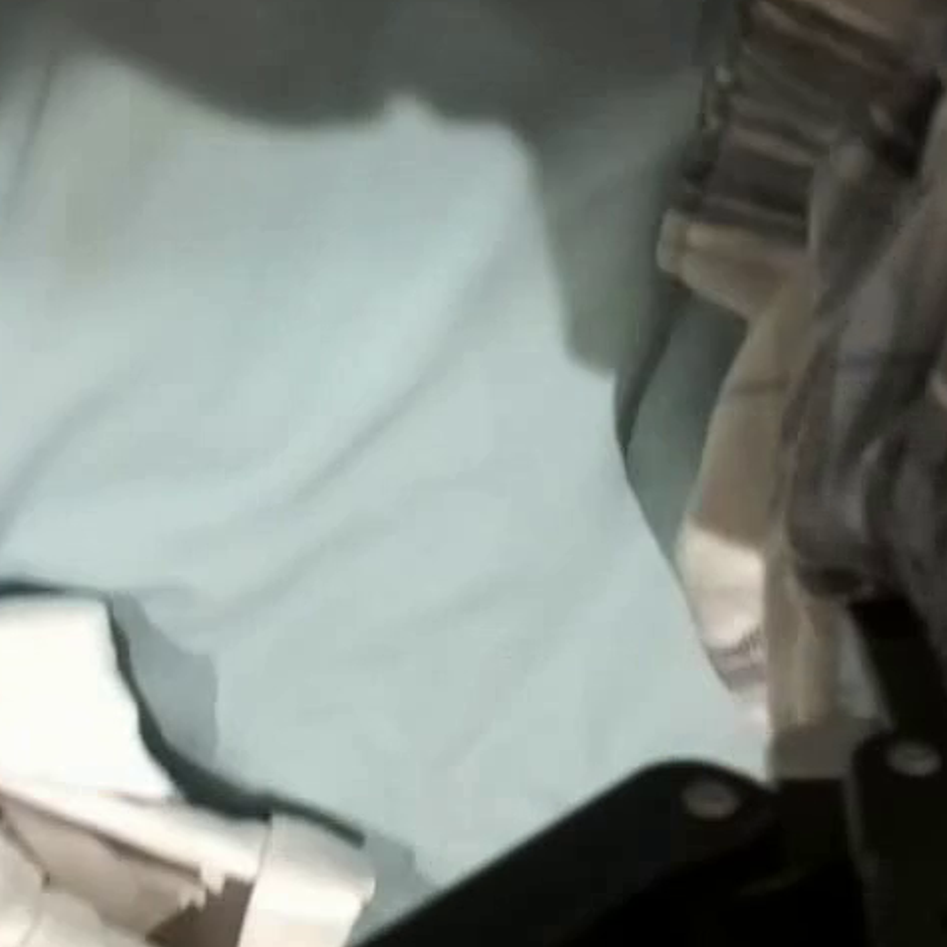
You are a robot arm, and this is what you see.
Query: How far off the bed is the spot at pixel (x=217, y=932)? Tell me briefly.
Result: It's 1.0in up.
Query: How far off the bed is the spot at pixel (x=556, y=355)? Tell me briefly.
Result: Its height is 0.0in.
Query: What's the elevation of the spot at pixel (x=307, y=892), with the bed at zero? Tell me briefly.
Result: It's 0.8in up.
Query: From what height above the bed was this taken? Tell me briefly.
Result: It's 10.2in up.
